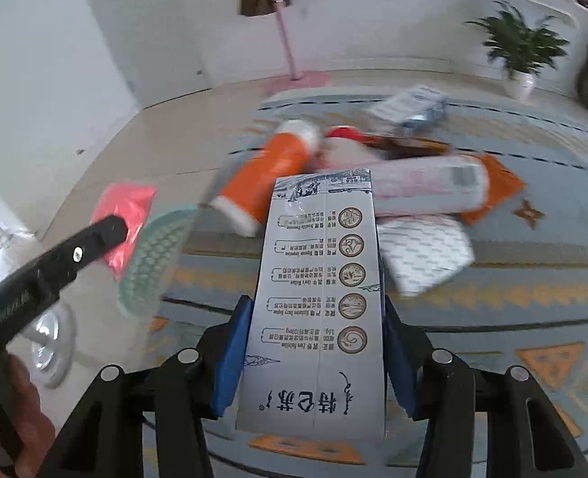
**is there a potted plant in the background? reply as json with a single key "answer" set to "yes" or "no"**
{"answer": "yes"}

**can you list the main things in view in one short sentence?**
there's a white printed box in a black and blue gripper, an orange bottle, a pink tube, a white dotted pouch, other colorful packages, a patterned cloth, a pink stand and a green plant.

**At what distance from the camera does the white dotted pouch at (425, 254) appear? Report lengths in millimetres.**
200 mm

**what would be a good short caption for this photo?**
gripper holding up a printed box

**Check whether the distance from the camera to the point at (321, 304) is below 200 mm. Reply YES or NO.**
YES

